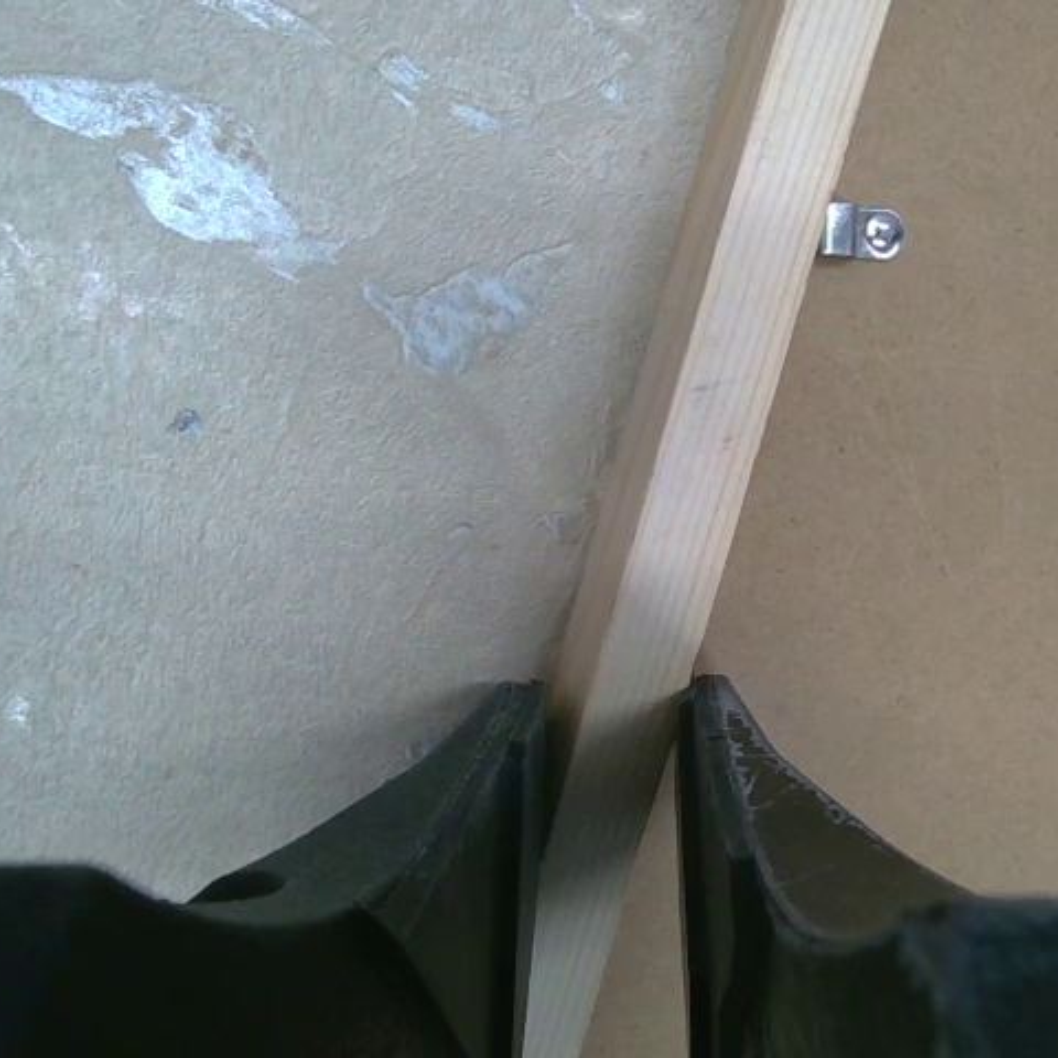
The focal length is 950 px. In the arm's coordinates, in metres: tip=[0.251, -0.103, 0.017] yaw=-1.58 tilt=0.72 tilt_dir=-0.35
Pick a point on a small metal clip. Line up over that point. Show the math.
Small metal clip: at (862, 232)
Where the gripper would land: (617, 698)
Error right in the picture: about 0.041 m
Error up in the picture: about 0.072 m
Picture right, in the arm's axes = (cos(yaw), sin(yaw)) = (cos(-1.58), sin(-1.58)) = (-0.009, -1.000)
Picture up, in the arm's axes = (-sin(yaw), cos(yaw)) = (1.000, -0.009)
Move = error right * picture right + error up * picture up = 0.041 * (-0.009, -1.000) + 0.072 * (1.000, -0.009) = (0.072, -0.042) m
Goal = tip + move = (0.251, -0.103) + (0.072, -0.042) = (0.323, -0.145) m
Distance to move = sqrt(0.072^2 + (-0.042)^2) = 0.083 m
Lined up before the move (within 0.02 m)? 0.083 >= 0.02, so no
